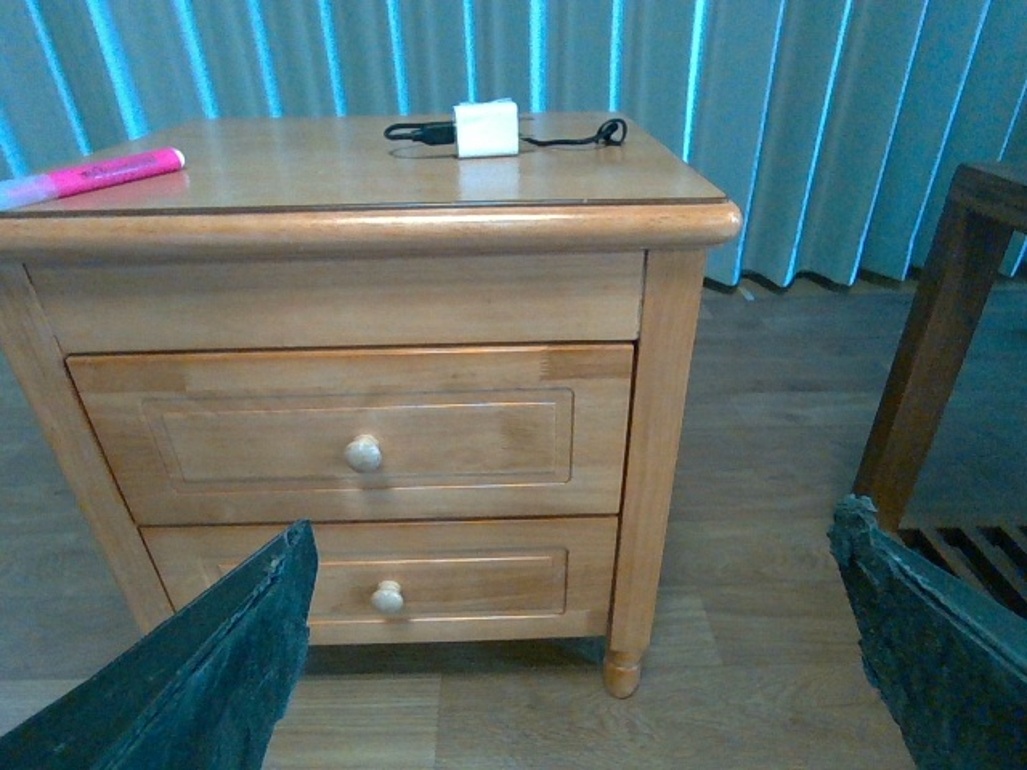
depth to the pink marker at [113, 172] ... 42.0 centimetres
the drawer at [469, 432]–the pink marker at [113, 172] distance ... 29.4 centimetres
